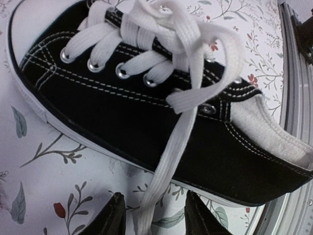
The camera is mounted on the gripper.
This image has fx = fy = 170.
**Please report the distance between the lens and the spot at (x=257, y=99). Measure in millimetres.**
Depth: 87mm.

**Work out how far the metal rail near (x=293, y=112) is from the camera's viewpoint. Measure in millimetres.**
I'd estimate 181mm.

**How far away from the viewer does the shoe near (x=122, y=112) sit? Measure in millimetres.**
I'd estimate 88mm.

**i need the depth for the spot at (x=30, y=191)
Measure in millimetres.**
Somewhere near 83mm.

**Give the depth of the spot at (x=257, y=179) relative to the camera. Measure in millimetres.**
Depth: 93mm.

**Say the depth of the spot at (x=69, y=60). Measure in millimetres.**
79mm, roughly.

